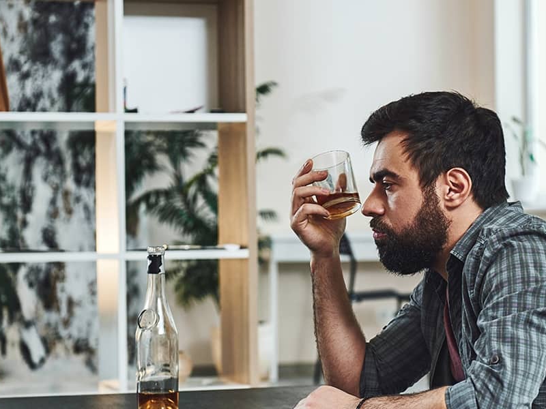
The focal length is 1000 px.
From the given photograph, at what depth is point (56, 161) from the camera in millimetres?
4531

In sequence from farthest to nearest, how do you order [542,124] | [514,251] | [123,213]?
[542,124], [123,213], [514,251]

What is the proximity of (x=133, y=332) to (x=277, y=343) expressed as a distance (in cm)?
114

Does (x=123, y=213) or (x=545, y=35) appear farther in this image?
(x=545, y=35)

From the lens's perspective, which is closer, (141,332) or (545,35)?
(141,332)

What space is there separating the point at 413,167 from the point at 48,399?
68 centimetres

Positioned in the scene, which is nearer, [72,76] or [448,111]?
[448,111]

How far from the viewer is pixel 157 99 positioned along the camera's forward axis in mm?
3438

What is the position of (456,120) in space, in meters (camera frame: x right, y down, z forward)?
(0.28, -0.13, 1.52)

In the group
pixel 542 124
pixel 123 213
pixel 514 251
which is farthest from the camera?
pixel 542 124

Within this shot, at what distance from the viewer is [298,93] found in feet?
18.0

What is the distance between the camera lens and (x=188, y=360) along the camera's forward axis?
424 centimetres

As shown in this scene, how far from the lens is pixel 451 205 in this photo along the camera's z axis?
5.00 feet

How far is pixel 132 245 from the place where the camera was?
482 centimetres

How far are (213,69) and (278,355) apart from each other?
8.21 ft

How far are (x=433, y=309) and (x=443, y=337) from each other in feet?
0.24

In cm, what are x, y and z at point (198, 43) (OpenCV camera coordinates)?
(-25, -55, 341)

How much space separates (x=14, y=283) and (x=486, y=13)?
2918 mm

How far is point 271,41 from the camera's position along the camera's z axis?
546 cm

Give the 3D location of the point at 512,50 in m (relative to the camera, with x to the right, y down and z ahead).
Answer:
(1.30, -0.84, 5.36)

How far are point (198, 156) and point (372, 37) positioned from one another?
1.24 metres

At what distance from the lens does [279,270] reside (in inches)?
216

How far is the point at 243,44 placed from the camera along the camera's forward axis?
3095mm
